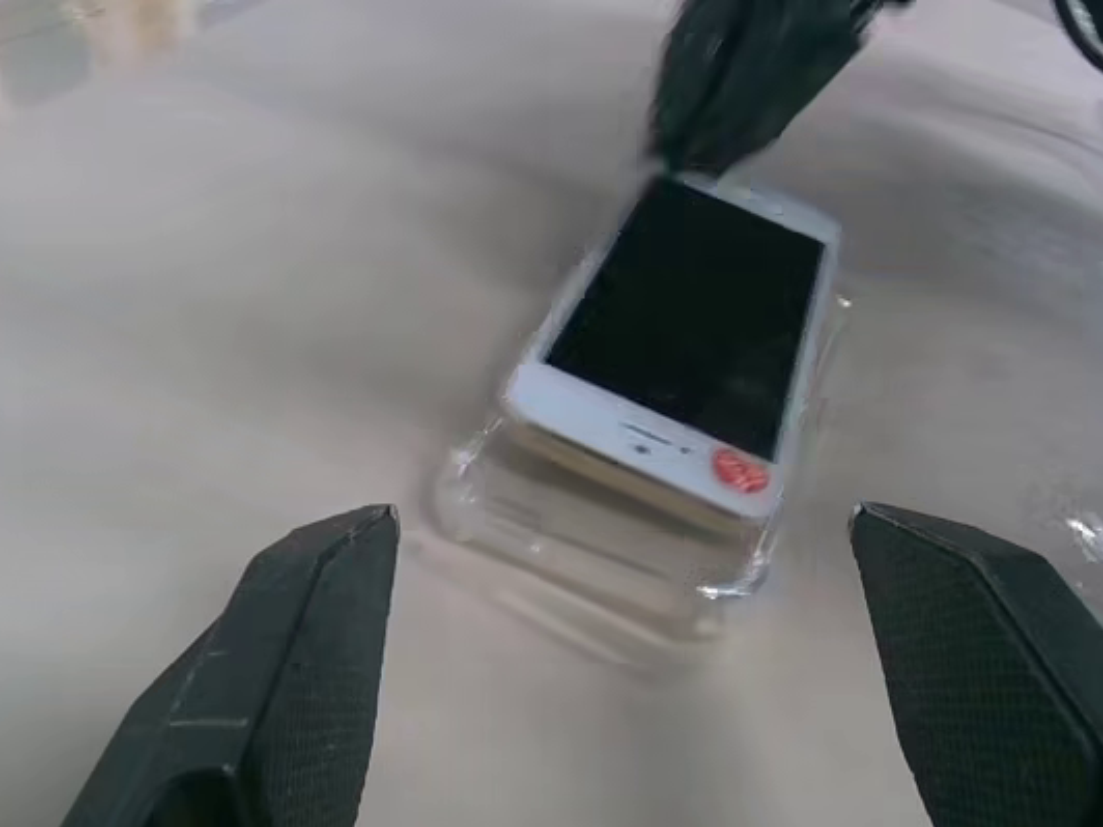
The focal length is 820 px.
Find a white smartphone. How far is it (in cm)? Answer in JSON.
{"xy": [668, 363], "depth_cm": 16.2}
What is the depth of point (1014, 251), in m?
0.257
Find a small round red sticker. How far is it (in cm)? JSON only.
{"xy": [739, 471], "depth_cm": 14.6}
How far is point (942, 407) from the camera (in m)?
0.191
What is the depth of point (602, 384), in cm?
15.4
